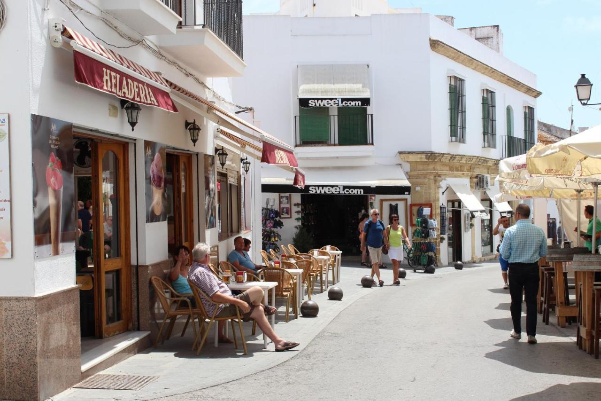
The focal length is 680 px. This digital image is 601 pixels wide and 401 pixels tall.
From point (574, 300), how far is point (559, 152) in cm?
465

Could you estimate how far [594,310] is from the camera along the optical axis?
794 centimetres

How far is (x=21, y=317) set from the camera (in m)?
6.08

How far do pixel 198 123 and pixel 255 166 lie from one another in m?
6.32

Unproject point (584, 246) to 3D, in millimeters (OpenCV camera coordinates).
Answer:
(5202, 843, 12453)

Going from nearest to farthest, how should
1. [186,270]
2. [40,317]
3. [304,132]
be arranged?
[40,317]
[186,270]
[304,132]

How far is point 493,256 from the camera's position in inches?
1161

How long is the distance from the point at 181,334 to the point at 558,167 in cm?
581

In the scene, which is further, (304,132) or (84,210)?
(304,132)

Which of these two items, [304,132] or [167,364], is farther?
[304,132]

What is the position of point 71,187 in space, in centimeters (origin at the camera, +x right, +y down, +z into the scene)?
(-234, -13, 692)

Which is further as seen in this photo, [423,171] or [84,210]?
[423,171]

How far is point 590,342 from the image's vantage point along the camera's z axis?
8141mm

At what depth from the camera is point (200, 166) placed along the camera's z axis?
1189cm

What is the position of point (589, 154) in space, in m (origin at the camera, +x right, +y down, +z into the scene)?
(3.03, -0.48, 7.14)

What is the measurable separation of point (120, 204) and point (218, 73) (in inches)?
159

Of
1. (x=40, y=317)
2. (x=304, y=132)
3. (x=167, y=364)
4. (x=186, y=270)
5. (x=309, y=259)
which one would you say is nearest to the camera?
(x=40, y=317)

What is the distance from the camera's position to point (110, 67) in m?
7.17

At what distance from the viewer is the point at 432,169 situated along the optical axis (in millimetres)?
24828

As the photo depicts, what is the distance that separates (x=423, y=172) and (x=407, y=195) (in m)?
1.14

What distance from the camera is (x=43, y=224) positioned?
6.37 meters

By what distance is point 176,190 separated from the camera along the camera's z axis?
11.2 m

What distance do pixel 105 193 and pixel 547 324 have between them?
272 inches
